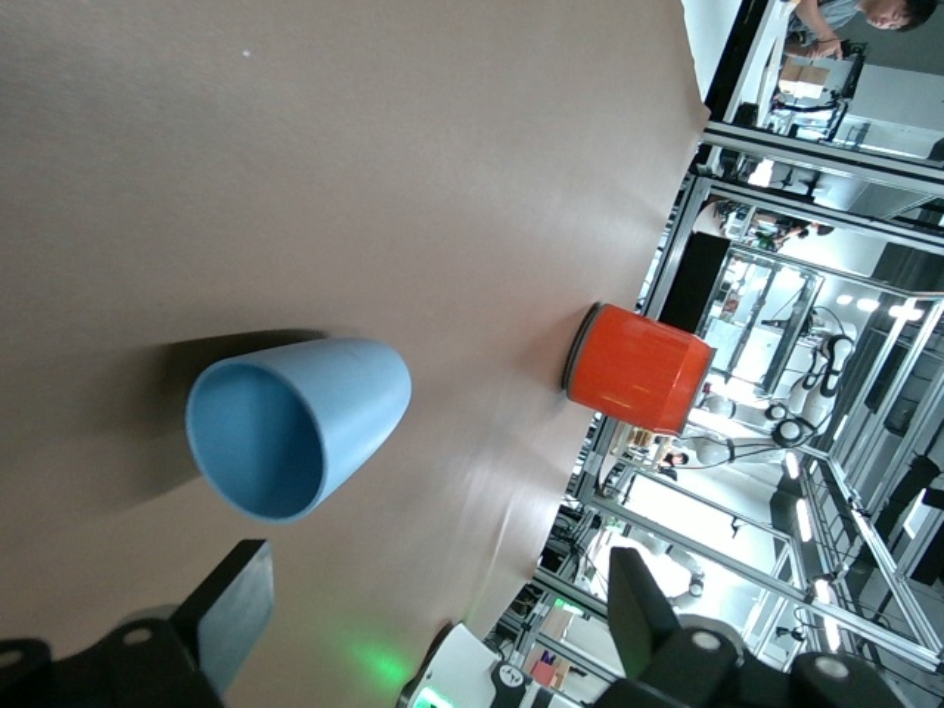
In the wrist camera view, aligning the jaws with the cup at [300, 425] takes a move of 8.8 centimetres to the left and 1.3 centimetres up.
The fingertips would draw even with the cup at [300, 425] after a forward move of 15.4 centimetres.
